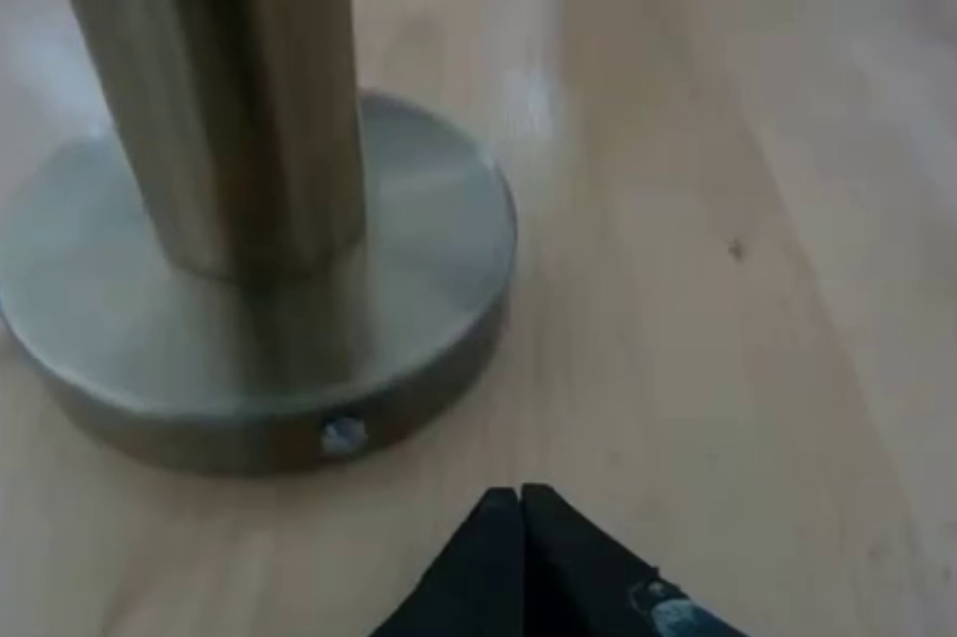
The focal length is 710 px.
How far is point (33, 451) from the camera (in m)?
0.125
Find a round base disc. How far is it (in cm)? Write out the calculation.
Position in the image: (229, 379)
Opposite edges: (12, 331), (513, 255)
Size in pixels = √((513 − 12)² + (331 − 255)²) = 507 px
Real size ≈ 8.9 cm
Depth = focal length × real size ÷ size in pixels = 710 × 8.9 ÷ 507 = 12.5 cm
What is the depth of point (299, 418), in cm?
11.1
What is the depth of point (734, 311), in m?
0.156
